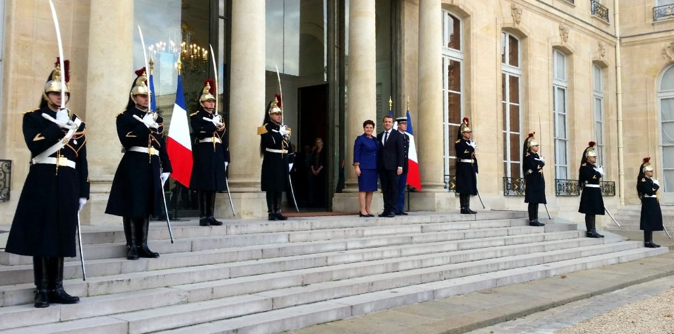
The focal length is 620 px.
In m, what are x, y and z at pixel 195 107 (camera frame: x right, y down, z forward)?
(-2.41, -1.01, 10.68)

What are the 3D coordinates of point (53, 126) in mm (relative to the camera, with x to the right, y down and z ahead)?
(-2262, -320, 4988)

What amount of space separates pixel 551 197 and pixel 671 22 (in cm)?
764

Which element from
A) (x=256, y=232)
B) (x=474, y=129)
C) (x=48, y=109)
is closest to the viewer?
(x=48, y=109)

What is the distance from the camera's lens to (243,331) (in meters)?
5.06

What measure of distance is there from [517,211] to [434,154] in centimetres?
205

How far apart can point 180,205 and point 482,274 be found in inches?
193

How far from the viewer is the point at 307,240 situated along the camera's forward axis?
814cm

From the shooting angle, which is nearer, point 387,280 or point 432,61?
point 387,280

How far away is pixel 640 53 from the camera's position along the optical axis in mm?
20641

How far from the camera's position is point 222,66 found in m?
11.0

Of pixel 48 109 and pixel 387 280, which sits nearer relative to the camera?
pixel 48 109

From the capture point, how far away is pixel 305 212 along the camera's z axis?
1197 cm

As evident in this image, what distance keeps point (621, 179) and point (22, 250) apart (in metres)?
19.8

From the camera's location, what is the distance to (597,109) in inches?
813

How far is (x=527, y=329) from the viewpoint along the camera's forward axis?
5.90 meters

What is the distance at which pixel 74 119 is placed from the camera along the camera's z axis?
5.29m

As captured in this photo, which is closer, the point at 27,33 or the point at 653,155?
the point at 27,33

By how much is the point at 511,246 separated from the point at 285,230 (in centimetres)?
418

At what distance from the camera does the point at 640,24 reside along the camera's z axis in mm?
20547

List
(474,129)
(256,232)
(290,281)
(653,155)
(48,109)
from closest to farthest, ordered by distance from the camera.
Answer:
1. (48,109)
2. (290,281)
3. (256,232)
4. (474,129)
5. (653,155)

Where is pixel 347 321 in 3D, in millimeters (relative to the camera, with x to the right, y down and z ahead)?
(95, 1435, 5824)

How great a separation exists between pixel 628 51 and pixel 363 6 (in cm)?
1291
